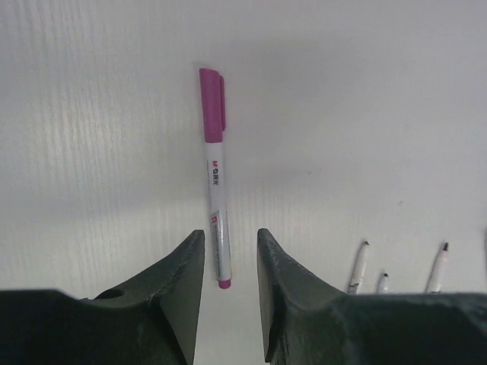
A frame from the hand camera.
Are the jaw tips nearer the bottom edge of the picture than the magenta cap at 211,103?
Yes

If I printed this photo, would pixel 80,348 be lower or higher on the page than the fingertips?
Lower

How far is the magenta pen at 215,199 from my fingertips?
4.4 cm

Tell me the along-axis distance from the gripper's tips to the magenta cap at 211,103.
6.6 cm

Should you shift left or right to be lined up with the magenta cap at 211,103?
Left

